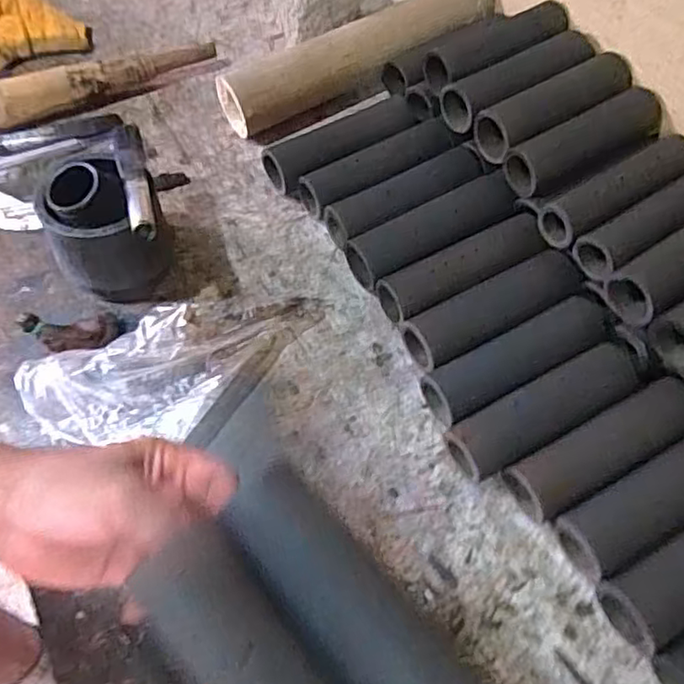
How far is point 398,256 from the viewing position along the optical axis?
24.85 inches

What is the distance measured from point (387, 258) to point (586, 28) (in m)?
0.37

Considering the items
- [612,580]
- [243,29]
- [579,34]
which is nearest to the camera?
[612,580]

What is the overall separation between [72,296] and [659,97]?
64.9 centimetres

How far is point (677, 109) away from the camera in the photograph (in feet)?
2.10

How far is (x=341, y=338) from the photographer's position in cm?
61.5

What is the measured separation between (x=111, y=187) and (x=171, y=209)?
12.6 cm

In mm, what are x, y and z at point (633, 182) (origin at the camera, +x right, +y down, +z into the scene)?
(294, -161, 610)

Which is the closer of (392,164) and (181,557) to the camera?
(181,557)

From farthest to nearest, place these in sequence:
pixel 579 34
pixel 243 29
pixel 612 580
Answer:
1. pixel 243 29
2. pixel 579 34
3. pixel 612 580

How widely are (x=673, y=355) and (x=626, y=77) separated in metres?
0.34

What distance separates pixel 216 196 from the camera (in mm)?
708

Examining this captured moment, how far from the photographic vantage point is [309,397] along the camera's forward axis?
0.58 metres

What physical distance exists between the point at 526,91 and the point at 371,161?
0.18 m

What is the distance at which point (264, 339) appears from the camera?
59.9 cm

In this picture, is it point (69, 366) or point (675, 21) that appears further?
point (675, 21)

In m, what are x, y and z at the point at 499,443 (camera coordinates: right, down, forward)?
(0.135, 0.087, 0.521)

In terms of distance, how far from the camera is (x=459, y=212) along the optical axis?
65.0 cm

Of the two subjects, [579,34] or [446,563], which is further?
[579,34]

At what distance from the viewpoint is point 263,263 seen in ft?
2.17

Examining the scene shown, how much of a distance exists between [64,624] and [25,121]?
21.70 inches

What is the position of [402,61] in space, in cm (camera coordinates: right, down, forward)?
(7.6, -34.8, 76.6)

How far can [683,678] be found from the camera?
43.1 cm
